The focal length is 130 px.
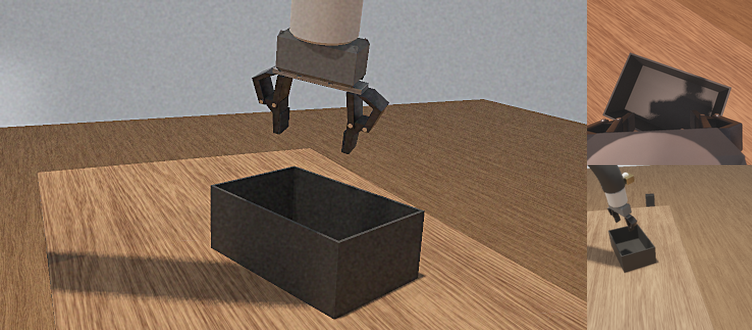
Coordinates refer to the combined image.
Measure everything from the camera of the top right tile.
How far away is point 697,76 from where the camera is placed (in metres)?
0.243

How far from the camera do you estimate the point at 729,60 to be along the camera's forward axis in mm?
320

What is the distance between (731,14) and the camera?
1.171 metres

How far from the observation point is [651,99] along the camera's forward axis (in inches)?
12.80

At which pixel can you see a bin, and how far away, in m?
[663, 95], 0.323 m

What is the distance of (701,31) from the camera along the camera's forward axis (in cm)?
34.1

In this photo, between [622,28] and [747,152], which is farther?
[622,28]

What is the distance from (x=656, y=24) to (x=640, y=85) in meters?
0.174

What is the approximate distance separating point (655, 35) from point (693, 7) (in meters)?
1.088

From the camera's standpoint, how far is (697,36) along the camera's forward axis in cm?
34.1

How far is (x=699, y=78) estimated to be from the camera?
24.3 cm

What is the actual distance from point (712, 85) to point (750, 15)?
4.099 feet

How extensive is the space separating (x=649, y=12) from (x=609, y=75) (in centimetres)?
21.1

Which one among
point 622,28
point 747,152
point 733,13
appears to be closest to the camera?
point 747,152

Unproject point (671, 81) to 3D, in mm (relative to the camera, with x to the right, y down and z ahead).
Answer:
(6, -2, 326)

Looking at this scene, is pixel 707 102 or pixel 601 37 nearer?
pixel 707 102

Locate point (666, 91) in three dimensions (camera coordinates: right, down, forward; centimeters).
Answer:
(-0.6, 2.2, 32.4)

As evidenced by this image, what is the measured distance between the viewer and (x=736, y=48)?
1.059 ft
